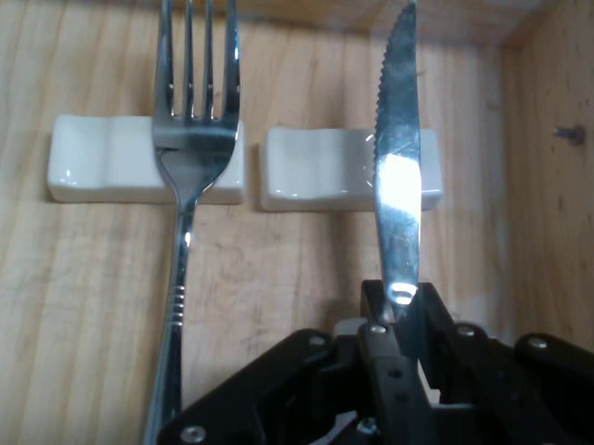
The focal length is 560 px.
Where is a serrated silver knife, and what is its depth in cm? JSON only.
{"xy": [396, 187], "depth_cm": 17.6}
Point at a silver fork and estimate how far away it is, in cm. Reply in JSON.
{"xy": [195, 146], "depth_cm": 21.9}
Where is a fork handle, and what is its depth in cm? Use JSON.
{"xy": [165, 400], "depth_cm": 20.7}
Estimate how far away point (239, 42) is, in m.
0.27
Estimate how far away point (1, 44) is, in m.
0.25
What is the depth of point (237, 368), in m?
0.22
